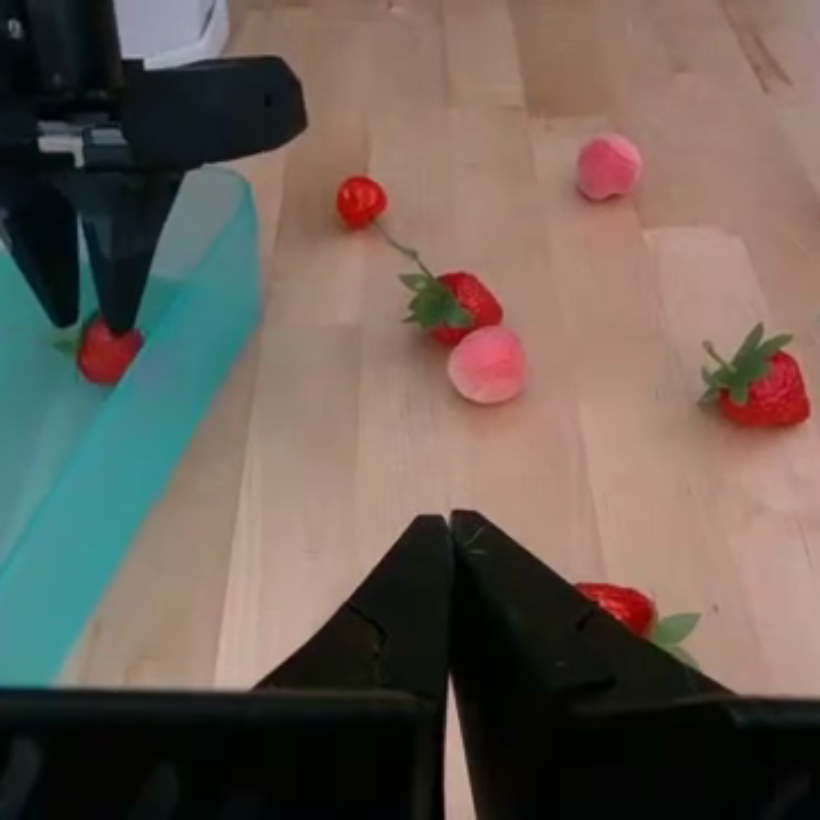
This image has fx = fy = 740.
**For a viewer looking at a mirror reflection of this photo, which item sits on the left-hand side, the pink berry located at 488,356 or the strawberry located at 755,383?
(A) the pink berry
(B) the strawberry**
(B) the strawberry

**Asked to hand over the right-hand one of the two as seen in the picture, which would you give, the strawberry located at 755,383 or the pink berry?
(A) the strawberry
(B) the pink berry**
(A) the strawberry

